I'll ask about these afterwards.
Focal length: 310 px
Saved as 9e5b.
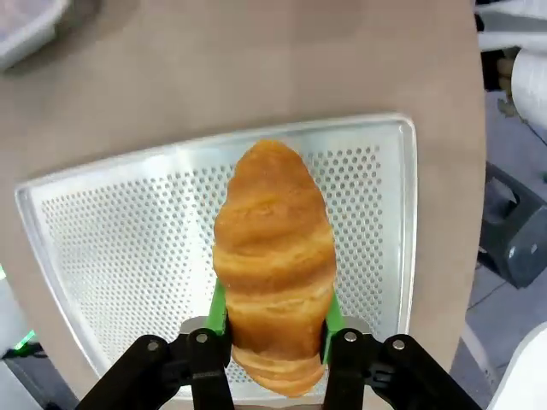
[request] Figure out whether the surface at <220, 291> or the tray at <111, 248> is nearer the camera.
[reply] I'd say the surface at <220, 291>.
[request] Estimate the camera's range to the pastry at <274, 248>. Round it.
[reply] Looks like 11 centimetres.
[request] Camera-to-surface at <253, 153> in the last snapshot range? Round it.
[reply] Roughly 12 centimetres.
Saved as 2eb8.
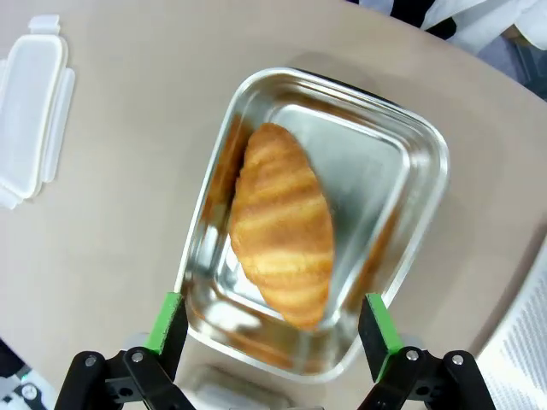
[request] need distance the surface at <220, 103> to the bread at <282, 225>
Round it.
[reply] Just about 11 centimetres.
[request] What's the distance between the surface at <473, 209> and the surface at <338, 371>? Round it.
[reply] I get 15 centimetres.
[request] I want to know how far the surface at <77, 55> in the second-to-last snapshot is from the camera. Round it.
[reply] Looks like 22 centimetres.
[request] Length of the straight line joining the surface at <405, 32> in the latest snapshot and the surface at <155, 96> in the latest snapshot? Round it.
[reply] Straight line: 20 centimetres.
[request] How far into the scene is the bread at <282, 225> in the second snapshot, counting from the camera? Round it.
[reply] Somewhere near 18 centimetres.
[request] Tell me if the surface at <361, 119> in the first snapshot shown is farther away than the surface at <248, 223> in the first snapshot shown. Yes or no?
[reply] yes
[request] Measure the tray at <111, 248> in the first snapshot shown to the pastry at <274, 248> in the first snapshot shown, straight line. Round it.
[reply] roughly 25 centimetres
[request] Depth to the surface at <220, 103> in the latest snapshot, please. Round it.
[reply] It's about 22 centimetres away.
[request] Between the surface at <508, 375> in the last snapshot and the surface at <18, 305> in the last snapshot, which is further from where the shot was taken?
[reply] I'd go with the surface at <18, 305> in the last snapshot.
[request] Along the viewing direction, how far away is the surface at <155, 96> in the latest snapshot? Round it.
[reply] Somewhere near 23 centimetres.
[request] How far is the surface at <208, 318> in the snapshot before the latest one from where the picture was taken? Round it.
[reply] Roughly 11 centimetres.
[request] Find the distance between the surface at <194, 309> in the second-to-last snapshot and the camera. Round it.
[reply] About 31 centimetres from the camera.
